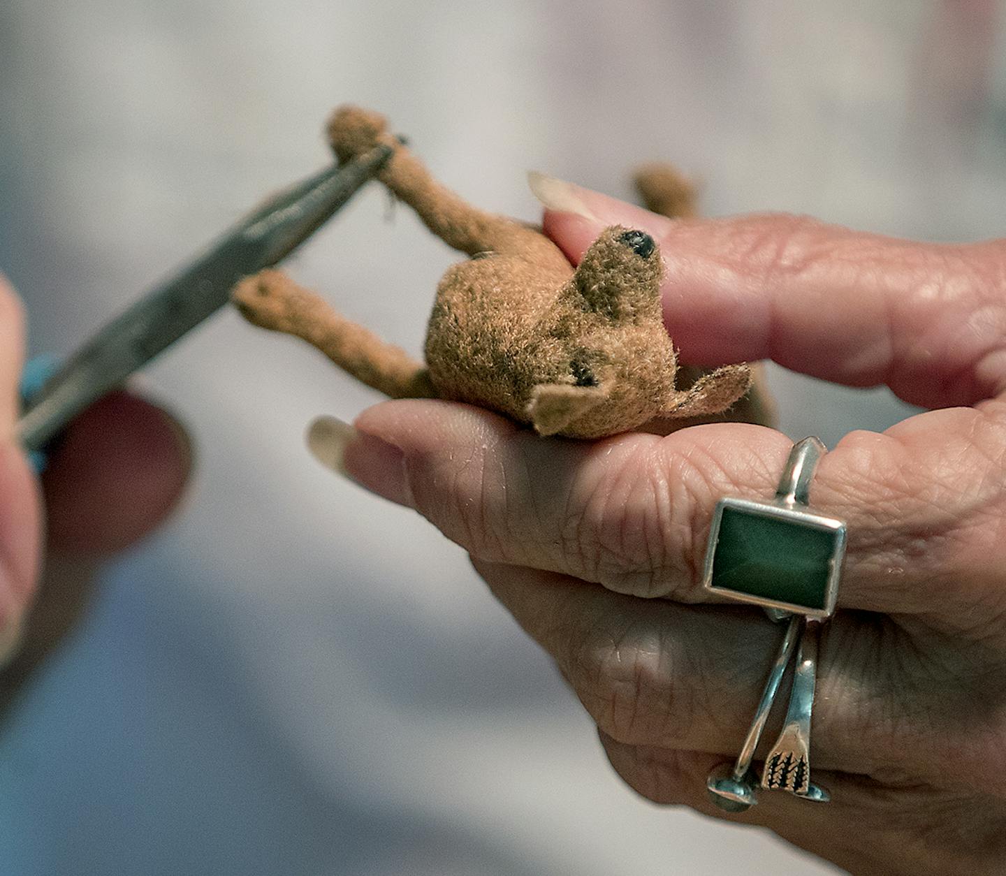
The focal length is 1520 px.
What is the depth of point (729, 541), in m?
0.159
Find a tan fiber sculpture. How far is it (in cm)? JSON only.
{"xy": [515, 316], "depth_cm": 16.3}
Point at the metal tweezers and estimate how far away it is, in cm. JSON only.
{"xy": [189, 297], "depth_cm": 19.8}
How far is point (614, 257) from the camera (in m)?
0.153
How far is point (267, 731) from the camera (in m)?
0.287
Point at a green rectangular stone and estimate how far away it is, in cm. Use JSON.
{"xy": [774, 558], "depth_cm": 15.8}
